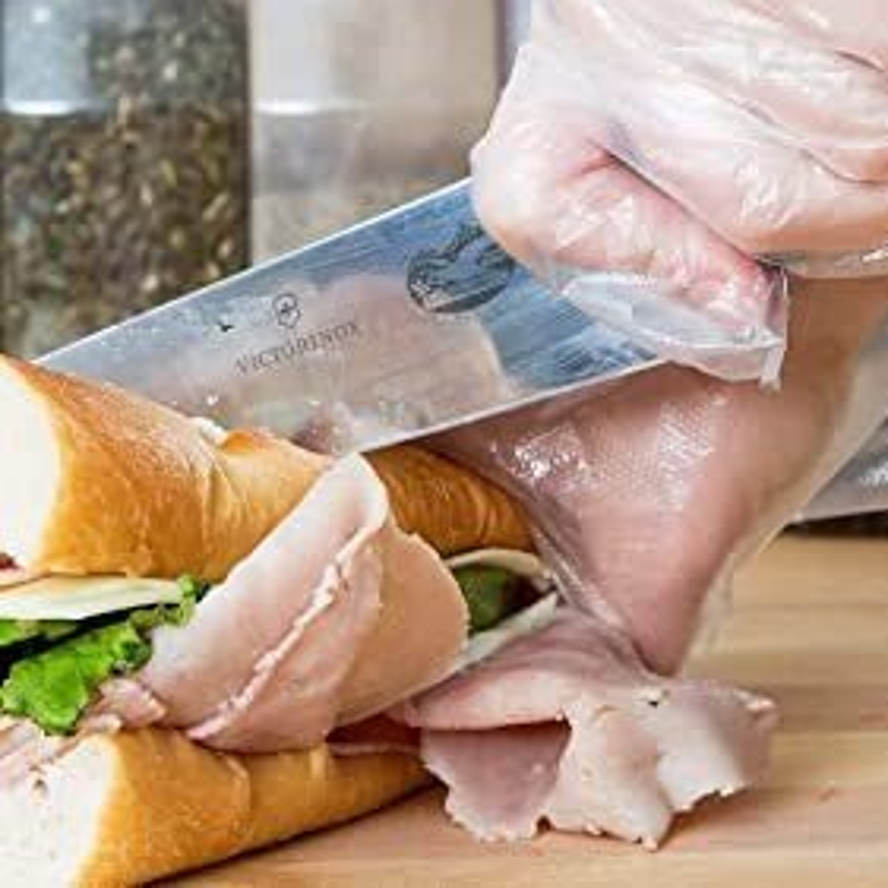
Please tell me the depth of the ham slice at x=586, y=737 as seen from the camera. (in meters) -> 0.820 m.
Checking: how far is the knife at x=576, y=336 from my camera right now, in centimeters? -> 82.6 cm.
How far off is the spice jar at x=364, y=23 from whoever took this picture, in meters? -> 1.095 m.
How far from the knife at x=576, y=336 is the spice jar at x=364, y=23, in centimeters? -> 28.2 cm.
